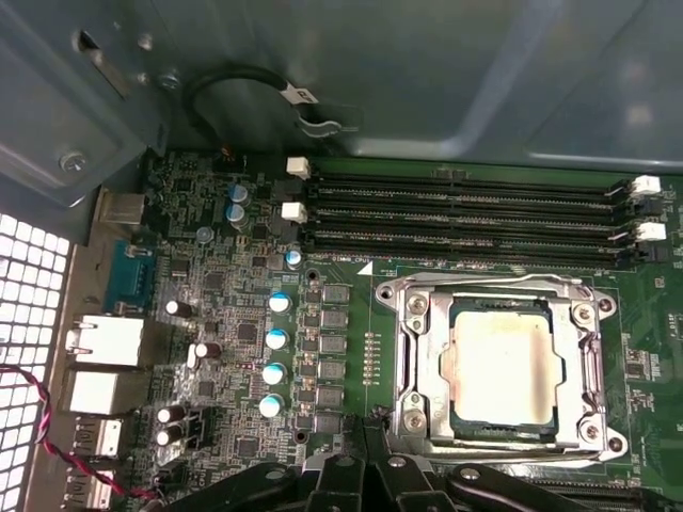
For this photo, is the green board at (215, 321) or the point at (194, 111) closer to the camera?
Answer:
the point at (194, 111)
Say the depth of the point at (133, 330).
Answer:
15.3 centimetres
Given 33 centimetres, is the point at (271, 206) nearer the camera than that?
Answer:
yes
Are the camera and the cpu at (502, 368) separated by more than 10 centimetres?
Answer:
yes
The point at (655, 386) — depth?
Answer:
17.5 centimetres
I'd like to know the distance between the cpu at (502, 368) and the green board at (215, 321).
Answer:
12.1 centimetres
